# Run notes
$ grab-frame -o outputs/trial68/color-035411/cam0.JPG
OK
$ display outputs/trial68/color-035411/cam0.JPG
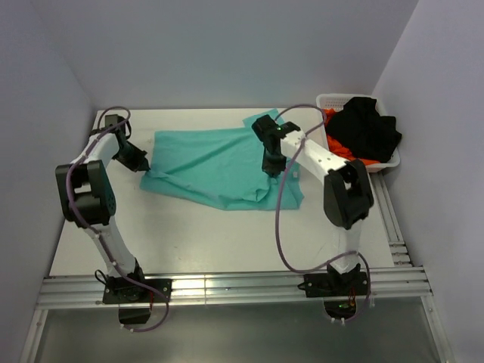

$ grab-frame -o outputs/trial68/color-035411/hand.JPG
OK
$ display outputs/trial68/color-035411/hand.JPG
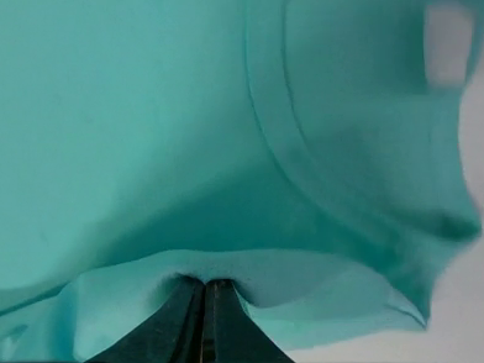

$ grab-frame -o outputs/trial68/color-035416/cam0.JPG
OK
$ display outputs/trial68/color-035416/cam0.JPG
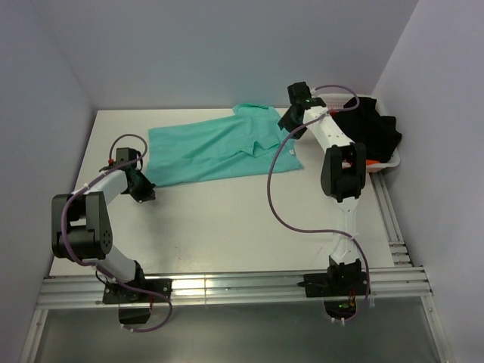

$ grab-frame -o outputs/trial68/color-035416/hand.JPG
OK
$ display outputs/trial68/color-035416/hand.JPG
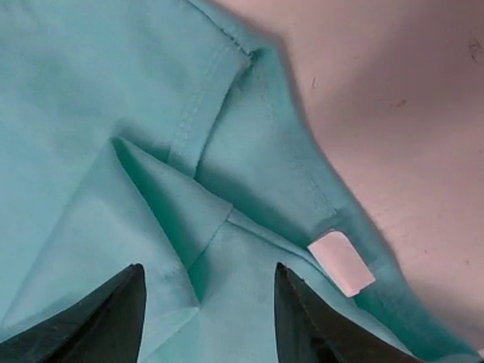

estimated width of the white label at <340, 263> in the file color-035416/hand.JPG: 14 millimeters
